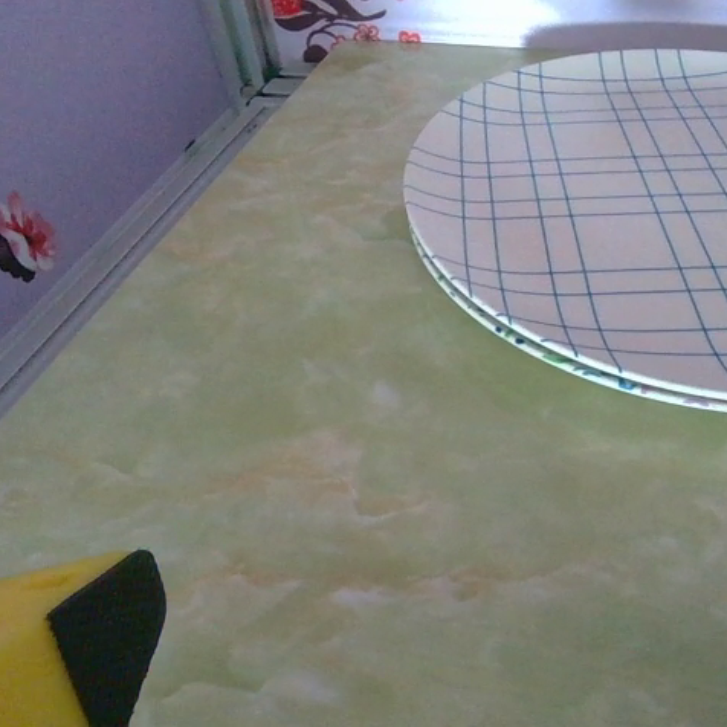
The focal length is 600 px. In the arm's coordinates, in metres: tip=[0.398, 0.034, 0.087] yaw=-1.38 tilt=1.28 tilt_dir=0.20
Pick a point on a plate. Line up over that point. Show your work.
Plate: at (698, 223)
Going straight down, the gripper lands at: (462, 684)
Gap right in the image ≈ 0.097 m
Gap up in the image ≈ 0.166 m
Image right, in the arm's axes = (cos(yaw), sin(yaw)) = (cos(-1.38), sin(-1.38)) = (0.190, -0.982)
Image up, in the arm's axes = (-sin(yaw), cos(yaw)) = (0.982, 0.190)
Move = gap right × image right + gap up × image up = 0.097 × (0.190, -0.982) + 0.166 × (0.982, 0.190) = (0.181, -0.064) m
Target = tip + move = (0.398, 0.034) + (0.181, -0.064) = (0.579, -0.030) m
Distance to move = √(0.181² + (-0.064)²) = 0.192 m
Lined up before moving (within 0.02 m)? 0.192 ≥ 0.02, so no
